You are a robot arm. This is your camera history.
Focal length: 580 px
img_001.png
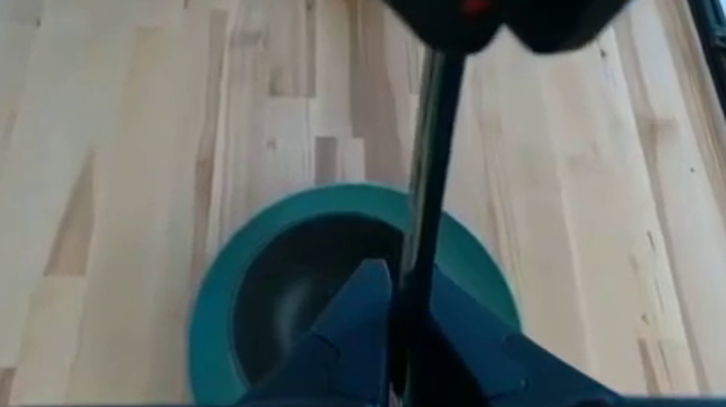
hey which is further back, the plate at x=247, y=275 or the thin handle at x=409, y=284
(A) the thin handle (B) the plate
B
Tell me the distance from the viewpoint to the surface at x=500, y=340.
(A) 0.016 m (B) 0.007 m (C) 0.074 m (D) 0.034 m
C
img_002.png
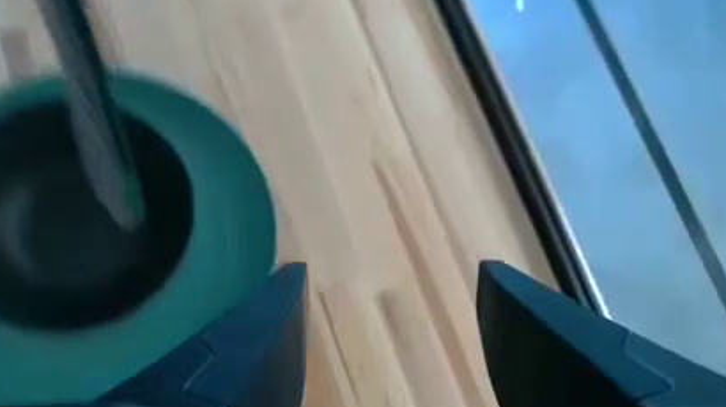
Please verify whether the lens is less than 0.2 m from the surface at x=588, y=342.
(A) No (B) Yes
B
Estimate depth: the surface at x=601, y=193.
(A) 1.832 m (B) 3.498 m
A
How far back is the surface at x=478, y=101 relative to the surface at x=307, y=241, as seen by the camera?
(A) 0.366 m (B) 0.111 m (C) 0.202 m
B
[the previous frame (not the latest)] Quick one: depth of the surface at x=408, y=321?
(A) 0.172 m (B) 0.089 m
B
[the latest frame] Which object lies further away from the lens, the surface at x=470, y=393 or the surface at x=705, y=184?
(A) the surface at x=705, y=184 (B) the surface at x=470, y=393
A
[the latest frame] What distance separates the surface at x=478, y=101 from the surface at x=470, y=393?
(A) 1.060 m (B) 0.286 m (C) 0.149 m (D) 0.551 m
B
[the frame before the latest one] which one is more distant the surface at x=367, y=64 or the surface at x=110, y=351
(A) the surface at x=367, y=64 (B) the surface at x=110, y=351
A
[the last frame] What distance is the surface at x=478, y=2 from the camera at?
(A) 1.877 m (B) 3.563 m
A
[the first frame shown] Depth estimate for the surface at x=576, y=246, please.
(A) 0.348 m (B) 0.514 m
B
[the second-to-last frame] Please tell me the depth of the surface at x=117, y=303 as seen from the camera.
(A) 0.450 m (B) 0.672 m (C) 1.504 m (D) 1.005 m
A
